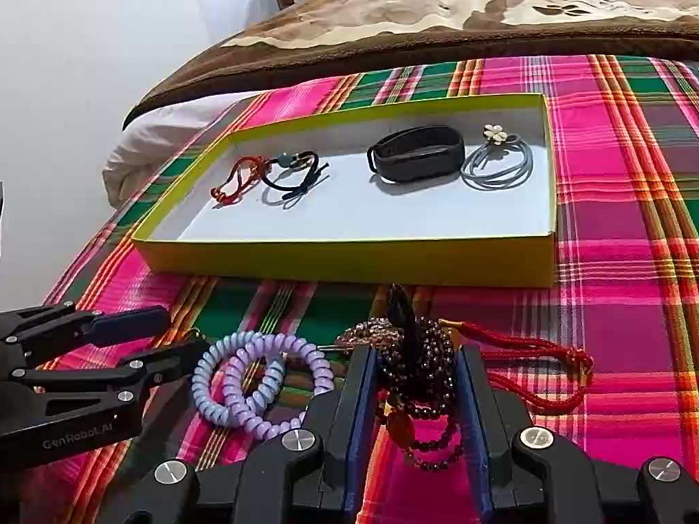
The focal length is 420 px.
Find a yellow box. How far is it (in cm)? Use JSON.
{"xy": [512, 223], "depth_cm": 23.0}
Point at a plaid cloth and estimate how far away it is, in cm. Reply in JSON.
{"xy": [691, 289], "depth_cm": 17.0}
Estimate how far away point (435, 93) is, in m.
0.387
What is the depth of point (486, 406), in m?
0.085
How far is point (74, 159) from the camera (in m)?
1.150
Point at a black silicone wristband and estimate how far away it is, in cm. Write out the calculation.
Location: (416, 158)
Edge pixels: (368, 162), (463, 145)
Size in pixels = √((463 − 368)² + (162 − 145)²) = 97 px
True size ≈ 6.4 cm
Depth = focal length × true size / size in pixels = 420 × 6.4 / 97 = 27.7 cm
